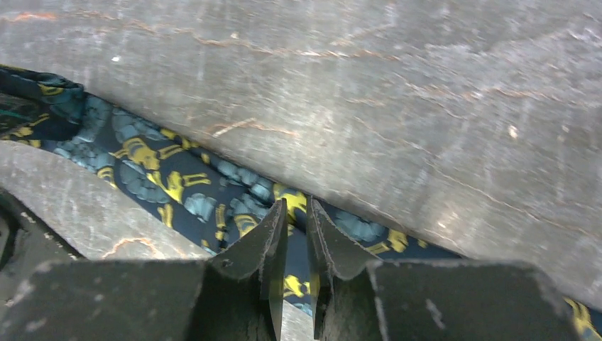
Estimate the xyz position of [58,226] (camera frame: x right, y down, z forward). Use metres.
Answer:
(-0.210, 0.048, 0.265)

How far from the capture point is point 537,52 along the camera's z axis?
0.143 meters

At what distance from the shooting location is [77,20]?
24.7cm

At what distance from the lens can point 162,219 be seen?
0.709 feet

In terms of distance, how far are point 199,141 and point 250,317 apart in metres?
0.173

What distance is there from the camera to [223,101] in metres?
0.203

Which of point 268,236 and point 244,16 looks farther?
point 244,16

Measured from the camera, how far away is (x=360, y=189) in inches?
6.87

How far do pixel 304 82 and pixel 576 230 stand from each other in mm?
155

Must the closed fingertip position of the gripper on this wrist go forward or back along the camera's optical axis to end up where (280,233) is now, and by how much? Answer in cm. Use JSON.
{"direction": "back", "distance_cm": 4.4}

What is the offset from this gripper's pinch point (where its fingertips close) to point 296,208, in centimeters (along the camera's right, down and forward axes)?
(0.0, 0.5, 3.0)

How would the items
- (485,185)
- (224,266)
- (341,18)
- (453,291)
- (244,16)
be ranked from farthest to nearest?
(244,16) → (341,18) → (485,185) → (224,266) → (453,291)

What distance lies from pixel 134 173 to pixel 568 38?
0.261 m

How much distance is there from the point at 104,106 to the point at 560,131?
0.928 feet

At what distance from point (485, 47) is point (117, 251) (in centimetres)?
28.3

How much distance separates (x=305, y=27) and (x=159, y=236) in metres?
0.177

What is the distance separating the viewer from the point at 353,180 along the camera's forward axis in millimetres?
175

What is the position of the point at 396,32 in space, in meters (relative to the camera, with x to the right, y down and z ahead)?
(0.052, -0.075, 0.164)

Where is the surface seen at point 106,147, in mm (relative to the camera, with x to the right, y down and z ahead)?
(-143, -18, 226)

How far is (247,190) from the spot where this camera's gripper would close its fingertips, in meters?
0.050

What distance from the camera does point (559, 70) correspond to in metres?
0.141

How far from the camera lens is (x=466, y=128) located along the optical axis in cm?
15.5

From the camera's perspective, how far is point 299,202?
0.180m

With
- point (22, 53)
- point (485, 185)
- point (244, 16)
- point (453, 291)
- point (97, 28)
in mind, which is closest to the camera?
point (453, 291)

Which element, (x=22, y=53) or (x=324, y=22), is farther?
(x=22, y=53)

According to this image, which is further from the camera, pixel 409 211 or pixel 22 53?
pixel 22 53

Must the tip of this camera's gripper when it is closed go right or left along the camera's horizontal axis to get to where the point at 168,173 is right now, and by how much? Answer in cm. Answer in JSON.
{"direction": "left", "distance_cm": 8.6}
